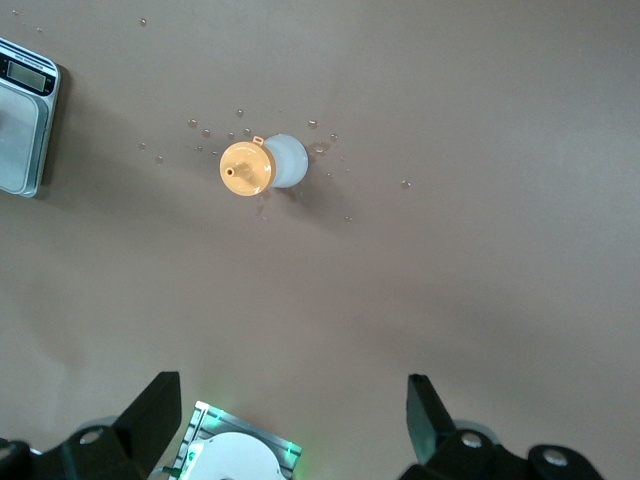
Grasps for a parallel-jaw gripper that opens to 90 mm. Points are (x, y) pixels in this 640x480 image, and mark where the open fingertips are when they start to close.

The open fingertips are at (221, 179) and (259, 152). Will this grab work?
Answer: Yes

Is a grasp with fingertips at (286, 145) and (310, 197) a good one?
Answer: No

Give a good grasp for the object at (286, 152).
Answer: [[227, 142], [255, 200]]

